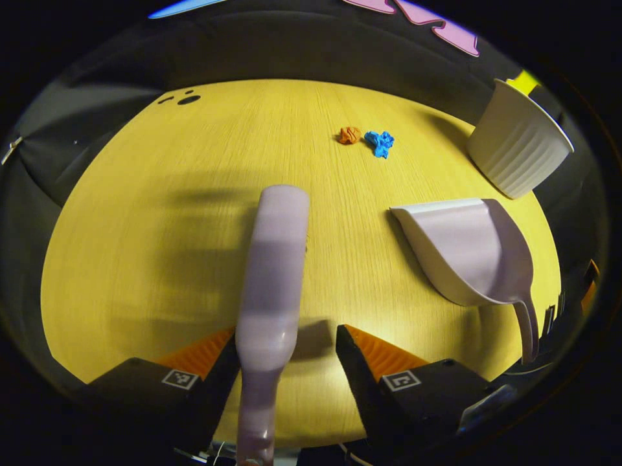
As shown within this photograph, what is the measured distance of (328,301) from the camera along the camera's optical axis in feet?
0.57

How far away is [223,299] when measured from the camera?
16.2cm

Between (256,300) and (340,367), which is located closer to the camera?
(256,300)

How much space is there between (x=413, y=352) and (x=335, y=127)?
13.98 inches

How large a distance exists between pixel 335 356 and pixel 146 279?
0.20m

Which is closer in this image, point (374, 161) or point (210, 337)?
point (210, 337)

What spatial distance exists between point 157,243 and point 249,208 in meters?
0.11

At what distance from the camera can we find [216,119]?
0.28 meters

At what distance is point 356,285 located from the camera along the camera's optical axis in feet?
0.60

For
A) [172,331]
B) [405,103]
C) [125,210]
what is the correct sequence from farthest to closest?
[405,103]
[125,210]
[172,331]

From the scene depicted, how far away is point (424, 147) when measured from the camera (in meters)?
0.30

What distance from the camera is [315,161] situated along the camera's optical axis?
24.6 cm

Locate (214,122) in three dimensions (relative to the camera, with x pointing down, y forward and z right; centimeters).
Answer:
(-21.3, 27.1, -15.4)

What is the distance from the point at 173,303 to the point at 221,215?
11.3 cm

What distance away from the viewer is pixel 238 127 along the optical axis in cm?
26.6

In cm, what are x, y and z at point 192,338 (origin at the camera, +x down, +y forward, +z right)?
(10.9, 14.1, -10.4)

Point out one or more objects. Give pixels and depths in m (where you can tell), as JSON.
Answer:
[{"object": "dustpan", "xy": [467, 253], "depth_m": 0.211}, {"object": "orange paper ball", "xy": [349, 134], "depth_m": 0.256}, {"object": "pale lilac broom", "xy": [271, 285]}, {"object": "blue paper ball", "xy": [380, 142], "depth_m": 0.263}, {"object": "white ribbed garbage bin", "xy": [516, 145]}, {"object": "yellow wooden bench", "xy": [148, 259], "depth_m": 0.166}]

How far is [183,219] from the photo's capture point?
0.19 metres
